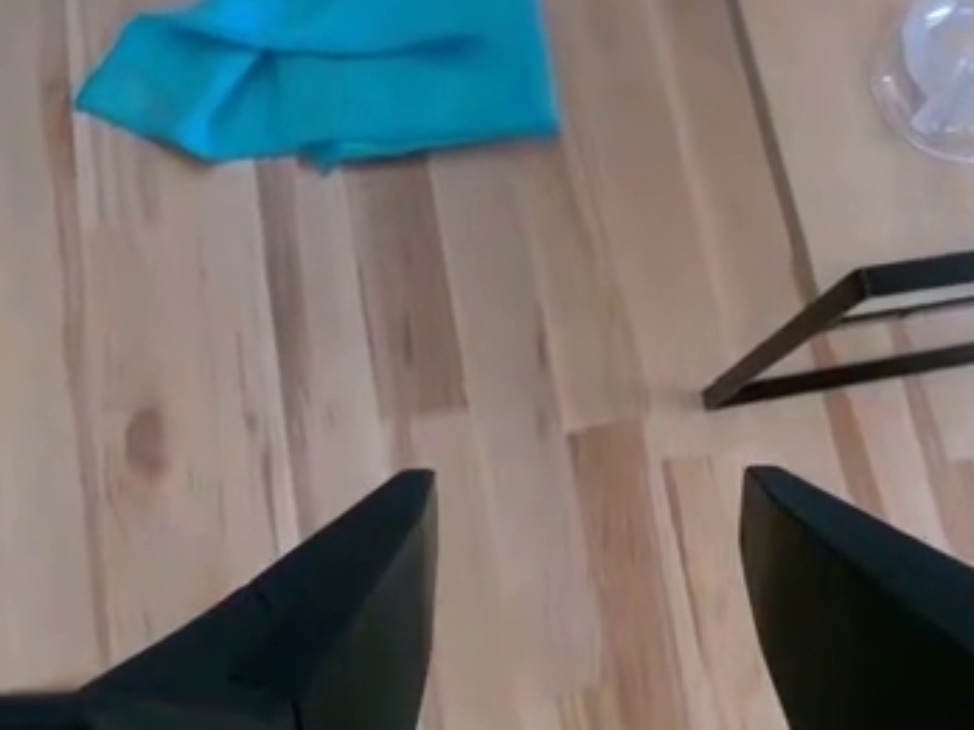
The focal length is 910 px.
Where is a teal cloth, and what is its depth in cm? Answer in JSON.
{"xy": [357, 54], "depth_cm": 46.7}
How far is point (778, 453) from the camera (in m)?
0.455
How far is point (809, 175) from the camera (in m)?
0.331
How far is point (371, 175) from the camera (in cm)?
46.8
